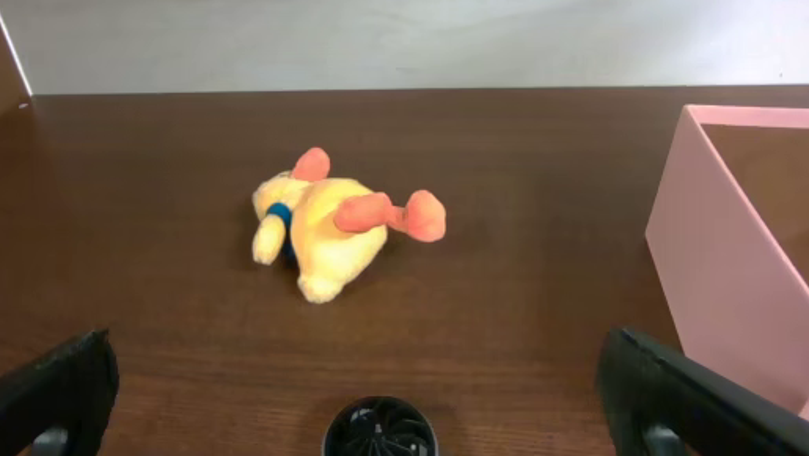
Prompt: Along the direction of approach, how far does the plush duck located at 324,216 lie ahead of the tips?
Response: Something like 204 mm.

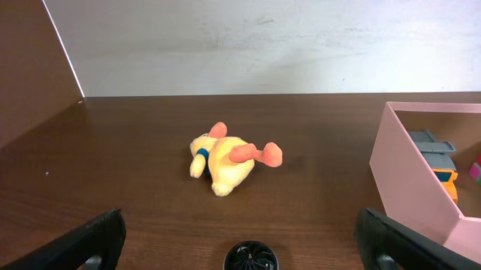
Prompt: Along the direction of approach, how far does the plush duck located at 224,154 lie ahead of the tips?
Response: Something like 207 mm.

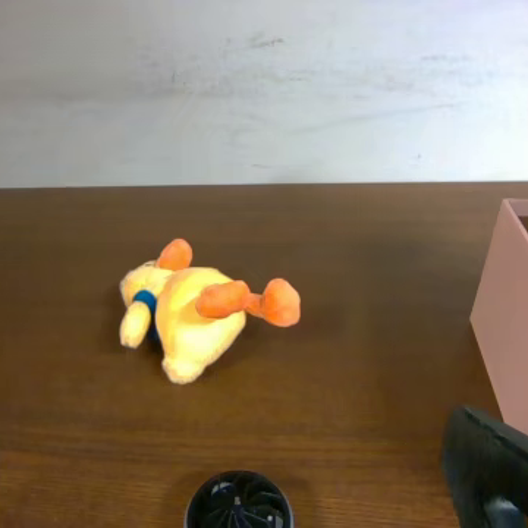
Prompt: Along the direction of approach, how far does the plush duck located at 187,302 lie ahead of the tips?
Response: Something like 204 mm.

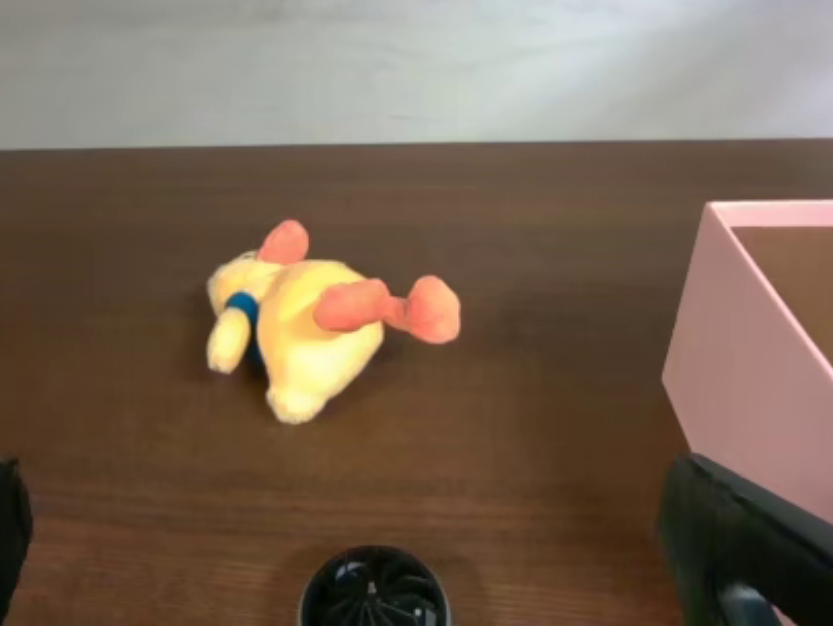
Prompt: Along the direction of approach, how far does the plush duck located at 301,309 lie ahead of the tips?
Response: Something like 204 mm.

